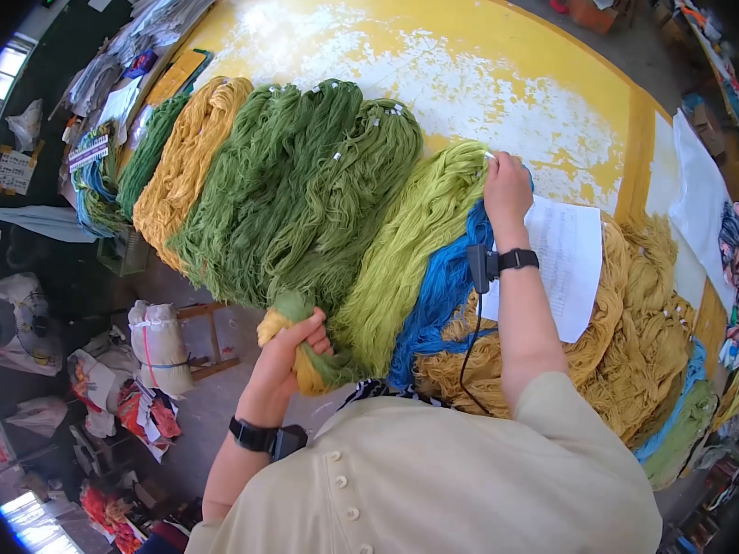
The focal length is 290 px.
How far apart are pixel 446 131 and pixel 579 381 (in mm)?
622

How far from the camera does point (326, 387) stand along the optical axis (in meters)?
0.375

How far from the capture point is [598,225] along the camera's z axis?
1.361 feet

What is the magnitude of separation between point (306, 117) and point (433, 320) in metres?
0.489

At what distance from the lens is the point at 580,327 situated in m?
0.378

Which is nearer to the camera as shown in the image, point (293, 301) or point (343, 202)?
point (293, 301)

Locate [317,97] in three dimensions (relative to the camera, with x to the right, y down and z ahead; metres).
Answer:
(-0.113, -0.396, 0.528)

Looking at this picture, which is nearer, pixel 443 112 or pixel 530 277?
pixel 530 277

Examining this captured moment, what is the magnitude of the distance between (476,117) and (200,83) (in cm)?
88.5

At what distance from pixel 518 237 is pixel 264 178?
46.3 cm

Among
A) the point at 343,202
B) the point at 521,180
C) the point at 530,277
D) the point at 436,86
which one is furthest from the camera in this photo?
the point at 436,86

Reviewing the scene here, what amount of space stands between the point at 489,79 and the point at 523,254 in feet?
1.753

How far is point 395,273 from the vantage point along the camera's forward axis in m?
0.543

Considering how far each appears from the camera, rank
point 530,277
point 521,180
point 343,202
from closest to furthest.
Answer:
1. point 530,277
2. point 521,180
3. point 343,202

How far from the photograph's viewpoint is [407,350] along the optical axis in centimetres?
53.5

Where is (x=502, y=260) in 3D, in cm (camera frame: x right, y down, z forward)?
(18.0, -2.3, 35.7)

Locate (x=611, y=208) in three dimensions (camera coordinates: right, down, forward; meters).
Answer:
(0.625, -0.180, 0.522)

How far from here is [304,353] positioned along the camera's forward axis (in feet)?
1.120

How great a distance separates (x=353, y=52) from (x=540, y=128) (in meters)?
0.530

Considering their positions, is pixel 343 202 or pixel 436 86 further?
pixel 436 86

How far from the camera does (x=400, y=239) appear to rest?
0.539m

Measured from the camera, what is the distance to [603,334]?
41.7 centimetres

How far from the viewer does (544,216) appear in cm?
47.6
